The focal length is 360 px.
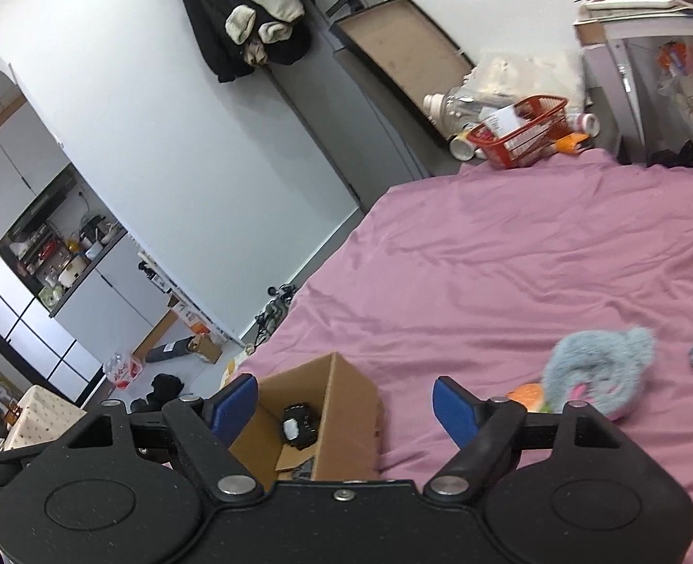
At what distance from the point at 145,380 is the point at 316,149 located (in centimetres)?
175.4

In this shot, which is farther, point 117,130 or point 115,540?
point 117,130

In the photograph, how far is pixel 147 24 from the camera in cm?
107.2

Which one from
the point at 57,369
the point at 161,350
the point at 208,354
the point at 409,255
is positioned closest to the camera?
the point at 409,255

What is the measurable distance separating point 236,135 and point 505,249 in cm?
134.9

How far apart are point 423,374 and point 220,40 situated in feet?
4.663

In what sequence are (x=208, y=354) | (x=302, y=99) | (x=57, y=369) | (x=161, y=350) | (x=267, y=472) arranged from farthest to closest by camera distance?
(x=57, y=369)
(x=161, y=350)
(x=208, y=354)
(x=302, y=99)
(x=267, y=472)

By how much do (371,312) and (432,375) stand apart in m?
0.169

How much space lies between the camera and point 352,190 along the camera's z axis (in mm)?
1832

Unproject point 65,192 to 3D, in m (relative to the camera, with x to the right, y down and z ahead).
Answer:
(-2.168, -0.715, 2.113)

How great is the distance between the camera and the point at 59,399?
2.230 feet

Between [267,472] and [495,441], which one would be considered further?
[267,472]

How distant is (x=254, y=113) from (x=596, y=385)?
1.629 metres

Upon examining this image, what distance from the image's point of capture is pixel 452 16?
815mm

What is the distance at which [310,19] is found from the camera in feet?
3.573

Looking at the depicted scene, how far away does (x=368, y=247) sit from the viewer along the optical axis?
66.2cm

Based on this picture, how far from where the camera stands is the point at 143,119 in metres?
1.191

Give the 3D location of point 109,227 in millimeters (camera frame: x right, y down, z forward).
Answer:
(-1729, -414, 2220)

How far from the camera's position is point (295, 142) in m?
1.624

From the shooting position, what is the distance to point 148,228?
4.207 feet

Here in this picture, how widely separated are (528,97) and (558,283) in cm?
56.3

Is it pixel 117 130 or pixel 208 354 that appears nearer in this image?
pixel 117 130

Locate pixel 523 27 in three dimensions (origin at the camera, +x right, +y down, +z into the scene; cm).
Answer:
(47.4, -68.7, 70.7)
